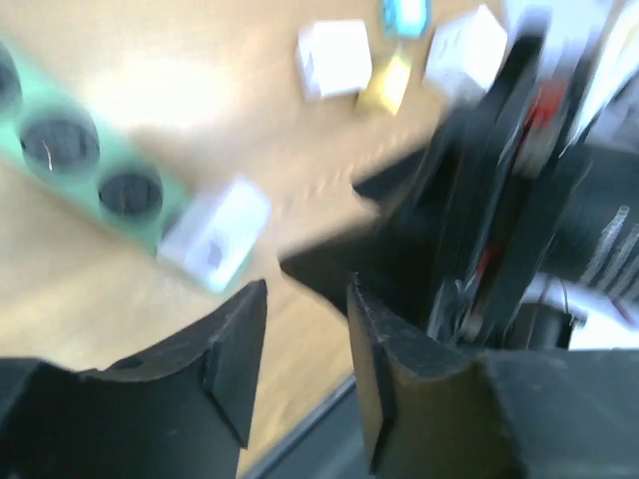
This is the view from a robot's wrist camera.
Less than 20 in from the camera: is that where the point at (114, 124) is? yes
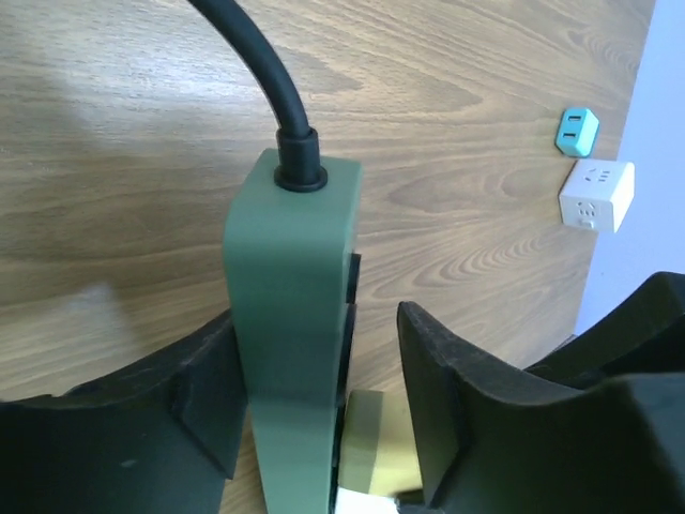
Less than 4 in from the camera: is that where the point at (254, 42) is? yes
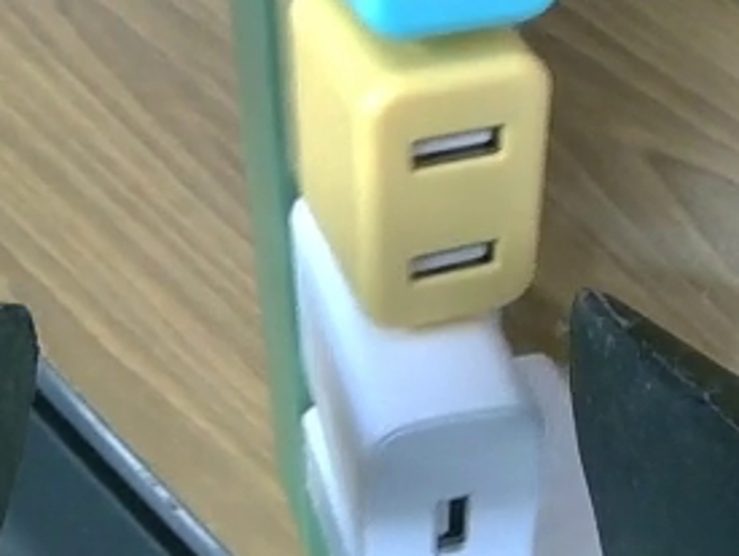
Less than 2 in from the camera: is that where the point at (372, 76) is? no
